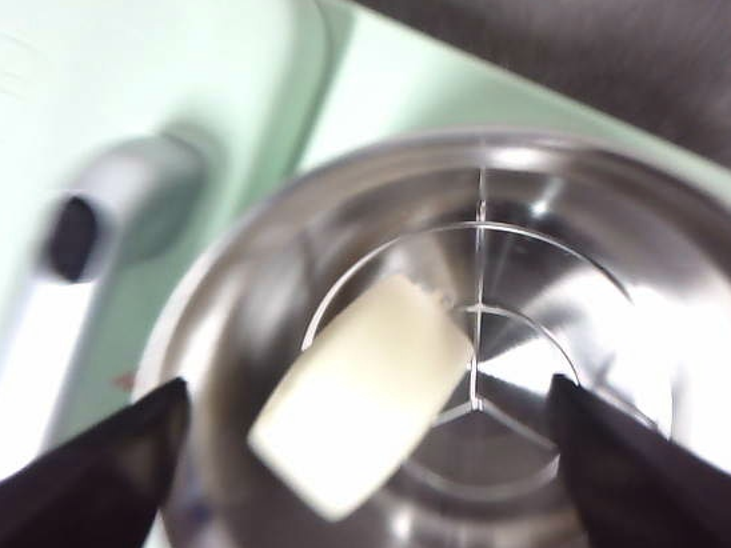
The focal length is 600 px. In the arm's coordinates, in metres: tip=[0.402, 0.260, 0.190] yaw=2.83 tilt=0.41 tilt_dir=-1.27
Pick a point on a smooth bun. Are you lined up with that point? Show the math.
Smooth bun: at (344, 420)
Where the gripper would land: (394, 370)
Error right in the picture ≈ -0.012 m
Error up in the picture ≈ -0.013 m
Picture right, in the arm's axes = (cos(yaw), sin(yaw)) = (cos(2.83), sin(2.83)) = (-0.952, 0.307)
Picture up, in the arm's axes = (-sin(yaw), cos(yaw)) = (-0.307, -0.952)
Move = error right · picture right + error up · picture up = -0.012 · (-0.952, 0.307) + (-0.013) · (-0.307, -0.952) = (0.015, 0.009) m
New position = tip + move = (0.402, 0.260) + (0.015, 0.009) = (0.417, 0.269) m
Length of the move = √(0.015² + 0.009²) = 0.017 m
Lined up (within 0.02 m)? 0.017 < 0.02, so yes
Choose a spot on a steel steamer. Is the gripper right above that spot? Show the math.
Steel steamer: at (558, 307)
Where the gripper would land: (394, 370)
Error right in the picture ≈ 0.039 m
Error up in the picture ≈ 0.013 m
Picture right, in the arm's axes = (cos(yaw), sin(yaw)) = (cos(2.83), sin(2.83)) = (-0.952, 0.307)
Picture up, in the arm's axes = (-sin(yaw), cos(yaw)) = (-0.307, -0.952)
Move = error right · picture right + error up · picture up = 0.039 · (-0.952, 0.307) + 0.013 · (-0.307, -0.952) = (-0.041, 0.000) m
New position = tip + move = (0.402, 0.260) + (-0.041, 0.000) = (0.361, 0.260) m
Length of the move = √((-0.041)² + 0.000²) = 0.041 m
Lined up (within 0.02 m)? 0.041 ≥ 0.02, so no
